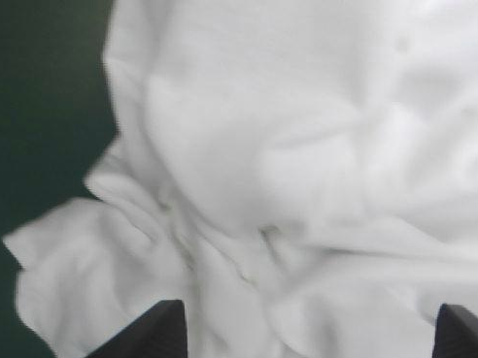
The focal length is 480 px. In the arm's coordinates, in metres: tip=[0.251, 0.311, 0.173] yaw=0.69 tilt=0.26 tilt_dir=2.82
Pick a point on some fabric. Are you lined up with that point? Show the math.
Fabric: pixel (326, 170)
Where the gripper would land: (330, 271)
Gap right in the image ≈ -0.002 m
Gap up in the image ≈ 0.039 m
Image right, in the arm's axes = (cos(yaw), sin(yaw)) = (cos(0.69), sin(0.69)) = (0.771, 0.637)
Image up, in the arm's axes = (-sin(yaw), cos(yaw)) = (-0.637, 0.771)
Move = gap right × image right + gap up × image up = -0.002 × (0.771, 0.637) + 0.039 × (-0.637, 0.771) = (-0.026, 0.029) m
Target = tip + move = (0.251, 0.311) + (-0.026, 0.029) = (0.225, 0.340) m
Distance to move = √((-0.026)² + 0.029²) = 0.039 m
Lined up (within 0.02 m)? 0.039 ≥ 0.02, so no
